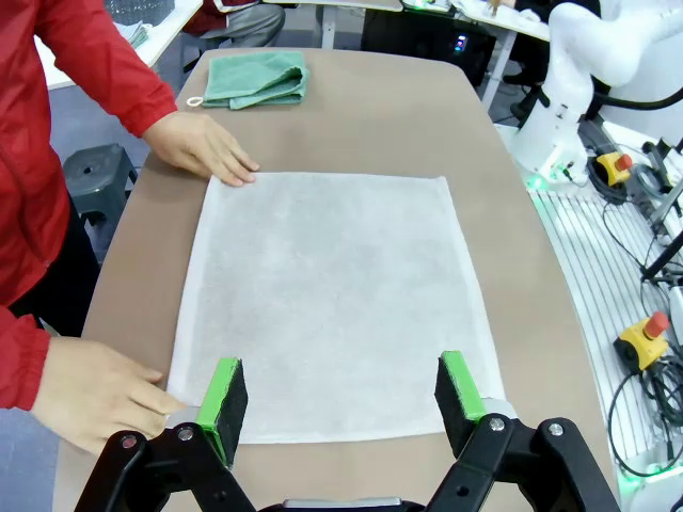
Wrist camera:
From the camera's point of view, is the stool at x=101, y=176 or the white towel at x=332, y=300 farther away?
It would be the stool.
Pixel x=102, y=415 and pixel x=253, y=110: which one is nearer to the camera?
Pixel x=102, y=415 is closest.
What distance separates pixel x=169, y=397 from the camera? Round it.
It's 31 cm away.
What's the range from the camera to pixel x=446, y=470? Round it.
32 cm from the camera.
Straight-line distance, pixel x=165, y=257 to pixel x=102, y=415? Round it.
Somewhere around 21 cm.
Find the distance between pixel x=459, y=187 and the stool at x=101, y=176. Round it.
The distance is about 119 cm.
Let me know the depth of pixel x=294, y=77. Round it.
It's roughly 64 cm from the lens.
